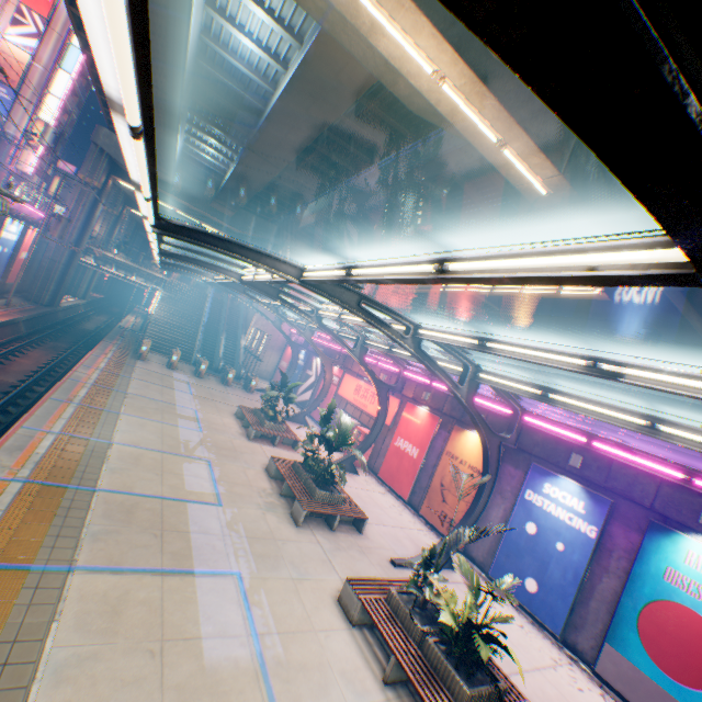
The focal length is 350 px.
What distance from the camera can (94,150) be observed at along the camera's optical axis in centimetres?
2886

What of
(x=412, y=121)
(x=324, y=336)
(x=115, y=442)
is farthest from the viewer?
(x=324, y=336)

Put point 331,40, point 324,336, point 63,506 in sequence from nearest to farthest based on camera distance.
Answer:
1. point 63,506
2. point 331,40
3. point 324,336

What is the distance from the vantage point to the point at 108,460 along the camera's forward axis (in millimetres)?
10469

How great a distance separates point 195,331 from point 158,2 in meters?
25.2

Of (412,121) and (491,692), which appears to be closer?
(491,692)

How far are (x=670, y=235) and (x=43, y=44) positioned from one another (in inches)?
2618

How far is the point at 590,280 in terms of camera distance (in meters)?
2.63

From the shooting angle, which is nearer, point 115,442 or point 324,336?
point 115,442

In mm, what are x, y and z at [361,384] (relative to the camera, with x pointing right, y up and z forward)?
(687, -2206, 23141)

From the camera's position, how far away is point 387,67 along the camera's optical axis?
30.5ft

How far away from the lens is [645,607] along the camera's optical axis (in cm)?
912

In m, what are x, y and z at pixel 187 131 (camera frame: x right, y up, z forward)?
(-10.80, 14.48, 23.11)

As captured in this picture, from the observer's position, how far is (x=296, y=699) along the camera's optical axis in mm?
5770

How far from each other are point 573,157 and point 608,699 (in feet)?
46.9

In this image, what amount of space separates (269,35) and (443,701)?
1949cm

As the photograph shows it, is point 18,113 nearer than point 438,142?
No

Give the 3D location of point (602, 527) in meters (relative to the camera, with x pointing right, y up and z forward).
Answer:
(7.49, -5.24, 10.44)

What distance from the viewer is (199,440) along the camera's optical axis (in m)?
14.6

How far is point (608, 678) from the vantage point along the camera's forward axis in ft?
30.2

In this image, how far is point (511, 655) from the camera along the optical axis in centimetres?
640

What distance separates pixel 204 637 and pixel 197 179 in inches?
1352

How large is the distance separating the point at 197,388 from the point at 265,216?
64.8 ft
